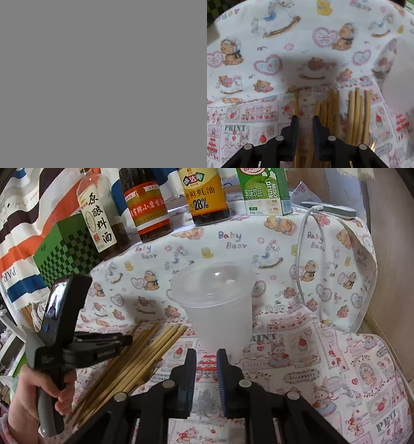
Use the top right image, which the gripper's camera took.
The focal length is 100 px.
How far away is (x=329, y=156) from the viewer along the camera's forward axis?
2.53 inches

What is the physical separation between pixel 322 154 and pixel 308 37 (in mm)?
107

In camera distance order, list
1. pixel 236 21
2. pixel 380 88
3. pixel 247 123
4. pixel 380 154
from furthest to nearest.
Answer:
pixel 380 88
pixel 247 123
pixel 380 154
pixel 236 21

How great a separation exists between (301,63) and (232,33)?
8.7 cm

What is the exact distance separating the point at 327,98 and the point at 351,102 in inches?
1.53

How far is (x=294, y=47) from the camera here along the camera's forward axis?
0.106 meters

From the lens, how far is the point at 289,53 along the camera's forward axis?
11.0 centimetres

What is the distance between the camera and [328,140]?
0.243 feet

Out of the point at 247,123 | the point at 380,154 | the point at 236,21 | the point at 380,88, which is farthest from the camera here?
the point at 380,88

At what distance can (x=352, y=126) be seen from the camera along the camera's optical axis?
0.123 metres

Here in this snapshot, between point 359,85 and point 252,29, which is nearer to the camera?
point 252,29

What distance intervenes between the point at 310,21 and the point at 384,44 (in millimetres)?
120

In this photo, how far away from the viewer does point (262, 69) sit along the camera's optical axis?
0.117 m

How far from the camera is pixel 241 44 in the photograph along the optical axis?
0.083m

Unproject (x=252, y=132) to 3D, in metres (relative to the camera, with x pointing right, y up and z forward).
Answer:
(-0.086, -0.072, 0.126)

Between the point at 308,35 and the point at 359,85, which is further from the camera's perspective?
the point at 359,85

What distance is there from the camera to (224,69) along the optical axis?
3.78 inches

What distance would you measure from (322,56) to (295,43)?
3.9 cm

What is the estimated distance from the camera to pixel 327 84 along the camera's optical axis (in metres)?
0.171

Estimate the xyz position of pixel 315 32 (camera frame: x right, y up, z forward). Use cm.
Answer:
(0.6, 5.3, 9.6)

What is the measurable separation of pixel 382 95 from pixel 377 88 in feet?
0.053

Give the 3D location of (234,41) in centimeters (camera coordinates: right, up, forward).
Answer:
(-7.5, 4.4, 7.7)
